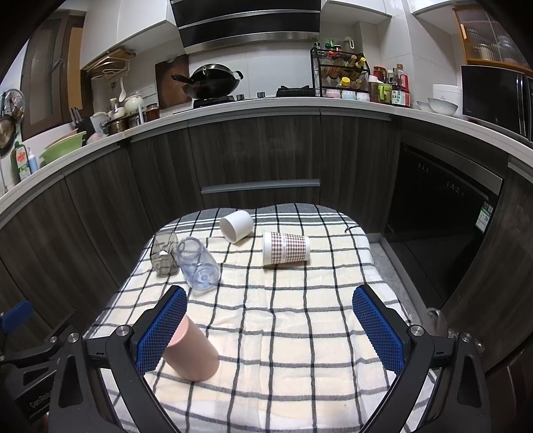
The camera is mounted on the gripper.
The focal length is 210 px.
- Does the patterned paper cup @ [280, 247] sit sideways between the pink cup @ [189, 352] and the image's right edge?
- Yes
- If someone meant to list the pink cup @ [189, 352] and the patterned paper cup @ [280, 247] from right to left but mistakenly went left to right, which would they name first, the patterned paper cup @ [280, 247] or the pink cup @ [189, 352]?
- The pink cup
